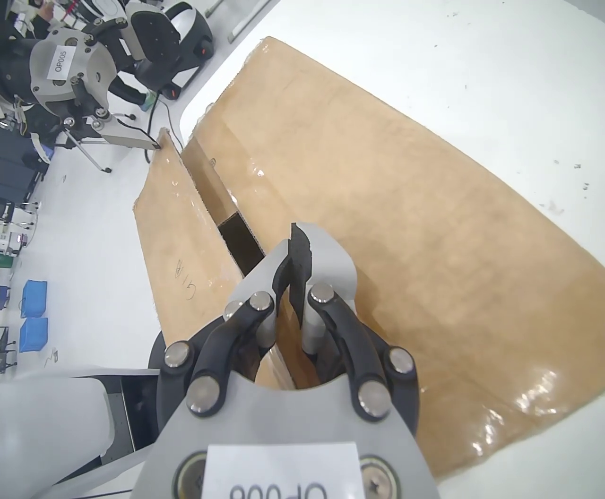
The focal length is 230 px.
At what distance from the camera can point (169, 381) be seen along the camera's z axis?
62 mm

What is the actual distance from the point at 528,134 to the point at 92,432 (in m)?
0.78

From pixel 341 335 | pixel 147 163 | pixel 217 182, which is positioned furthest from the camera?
pixel 147 163

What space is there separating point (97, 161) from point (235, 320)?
332.6 cm

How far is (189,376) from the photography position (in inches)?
2.52

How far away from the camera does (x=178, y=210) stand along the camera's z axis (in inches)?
7.52

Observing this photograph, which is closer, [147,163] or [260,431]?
[260,431]

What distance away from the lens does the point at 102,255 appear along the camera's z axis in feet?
6.45

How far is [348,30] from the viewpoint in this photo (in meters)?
0.36

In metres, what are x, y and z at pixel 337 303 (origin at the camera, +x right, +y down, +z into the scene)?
(0.016, 0.023, 0.080)

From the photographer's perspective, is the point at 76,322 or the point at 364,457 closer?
the point at 364,457

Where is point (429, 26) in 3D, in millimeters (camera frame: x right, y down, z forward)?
(194, -300, 290)

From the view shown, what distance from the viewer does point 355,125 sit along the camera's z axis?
0.454 ft

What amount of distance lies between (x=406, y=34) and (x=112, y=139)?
1.325 ft

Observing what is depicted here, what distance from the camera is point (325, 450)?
4.7 centimetres

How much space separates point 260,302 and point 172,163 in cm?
18.3

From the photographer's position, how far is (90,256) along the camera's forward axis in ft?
6.84

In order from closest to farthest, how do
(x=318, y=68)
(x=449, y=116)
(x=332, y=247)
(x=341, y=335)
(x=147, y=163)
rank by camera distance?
(x=341, y=335)
(x=332, y=247)
(x=318, y=68)
(x=449, y=116)
(x=147, y=163)

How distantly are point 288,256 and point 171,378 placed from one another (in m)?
0.07

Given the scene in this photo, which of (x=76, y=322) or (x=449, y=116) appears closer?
(x=449, y=116)

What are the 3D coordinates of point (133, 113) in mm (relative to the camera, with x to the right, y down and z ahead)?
(-1671, -1324, 2300)

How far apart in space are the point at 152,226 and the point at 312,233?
0.19m

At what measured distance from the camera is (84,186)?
2.53m
